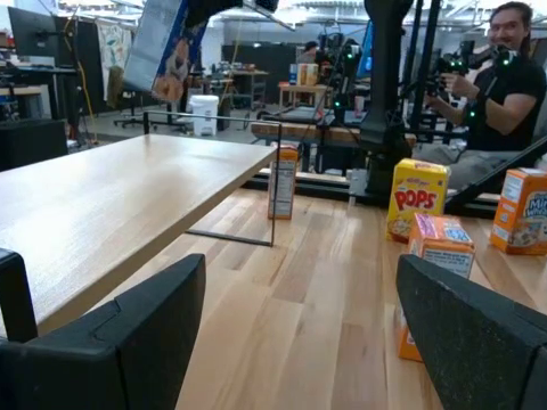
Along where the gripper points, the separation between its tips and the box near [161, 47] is 33.5 centimetres.
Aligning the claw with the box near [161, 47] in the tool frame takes 13.1 centimetres left and 8.3 centimetres up.
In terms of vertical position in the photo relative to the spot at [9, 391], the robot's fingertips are further up.
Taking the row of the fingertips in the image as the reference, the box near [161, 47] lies above it.
